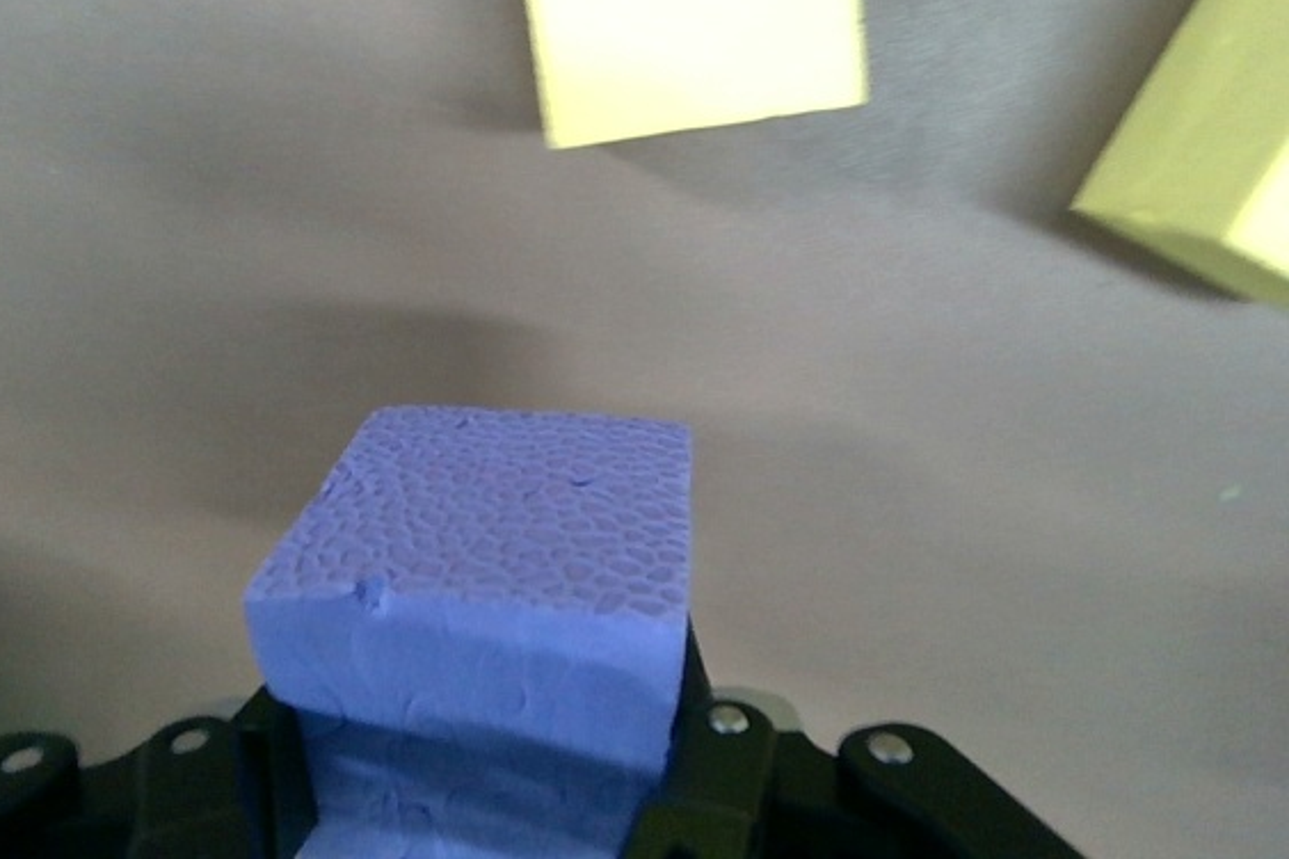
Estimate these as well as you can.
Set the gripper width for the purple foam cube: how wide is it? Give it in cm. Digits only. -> 5.5
